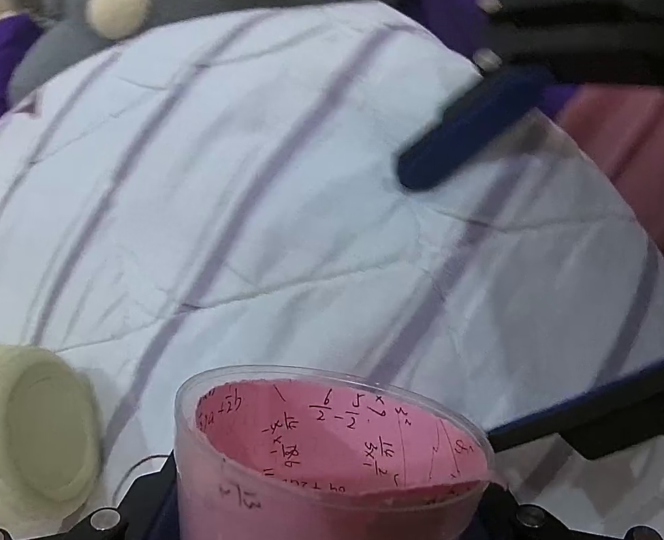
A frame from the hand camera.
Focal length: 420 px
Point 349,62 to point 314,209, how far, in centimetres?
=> 6.2 cm.
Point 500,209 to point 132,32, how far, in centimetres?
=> 59.8 cm.
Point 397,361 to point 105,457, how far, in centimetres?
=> 11.3 cm.
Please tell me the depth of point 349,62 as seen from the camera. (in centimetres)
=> 14.6 cm.
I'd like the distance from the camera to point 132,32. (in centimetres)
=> 49.1 cm.
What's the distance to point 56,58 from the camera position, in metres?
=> 0.469 m.
